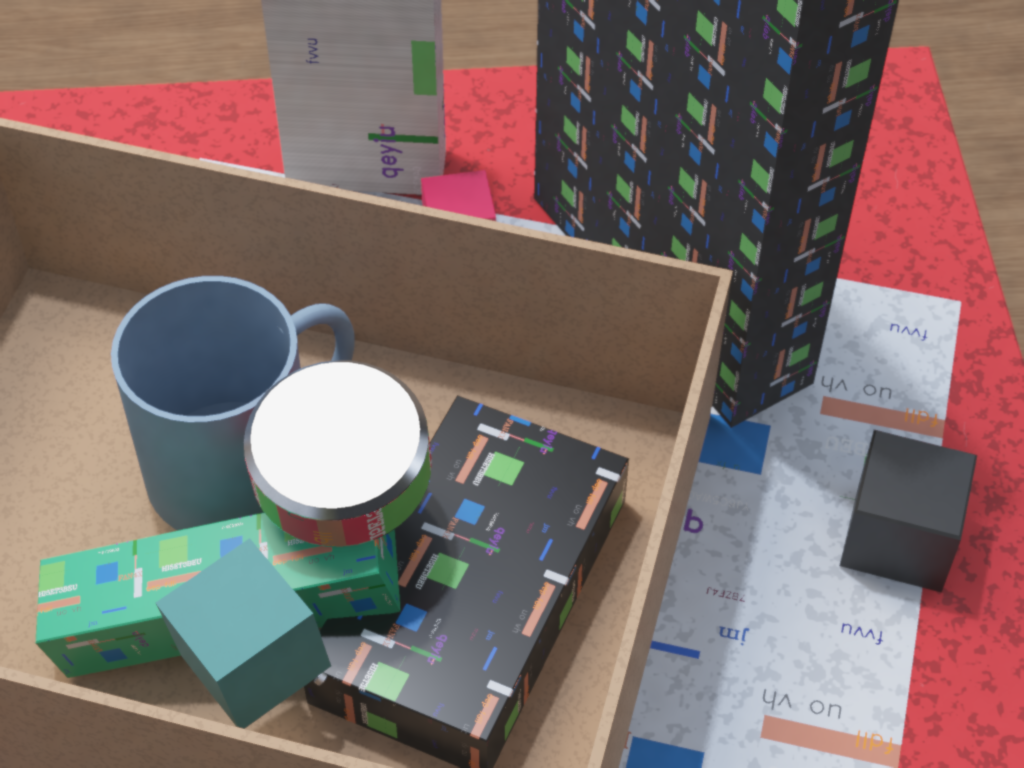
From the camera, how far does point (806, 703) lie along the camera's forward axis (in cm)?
91.0

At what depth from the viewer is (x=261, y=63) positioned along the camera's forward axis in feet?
7.044

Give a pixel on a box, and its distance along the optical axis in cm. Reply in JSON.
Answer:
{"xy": [476, 586], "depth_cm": 89.8}

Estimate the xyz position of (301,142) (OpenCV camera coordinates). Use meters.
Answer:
(-0.121, -0.139, 1.078)

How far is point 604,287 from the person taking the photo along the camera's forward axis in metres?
0.945

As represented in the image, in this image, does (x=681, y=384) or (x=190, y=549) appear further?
(x=681, y=384)

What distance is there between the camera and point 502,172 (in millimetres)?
1120

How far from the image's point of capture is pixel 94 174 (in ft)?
3.231

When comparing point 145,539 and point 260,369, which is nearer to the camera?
point 145,539

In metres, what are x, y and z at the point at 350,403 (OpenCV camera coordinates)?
(-0.075, 0.009, 0.868)

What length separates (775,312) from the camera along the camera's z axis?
94.2cm

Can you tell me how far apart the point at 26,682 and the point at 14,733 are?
0.189 ft

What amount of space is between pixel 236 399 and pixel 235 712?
9.35 inches

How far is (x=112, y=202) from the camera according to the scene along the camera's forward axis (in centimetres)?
100.0

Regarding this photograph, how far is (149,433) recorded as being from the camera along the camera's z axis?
89.7 centimetres

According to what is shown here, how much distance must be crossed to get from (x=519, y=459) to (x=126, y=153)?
0.256 meters

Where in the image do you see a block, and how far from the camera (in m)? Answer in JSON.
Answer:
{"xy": [245, 633], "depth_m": 0.797}

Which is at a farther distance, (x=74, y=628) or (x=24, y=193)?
(x=24, y=193)

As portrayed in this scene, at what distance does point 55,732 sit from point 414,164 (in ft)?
1.362
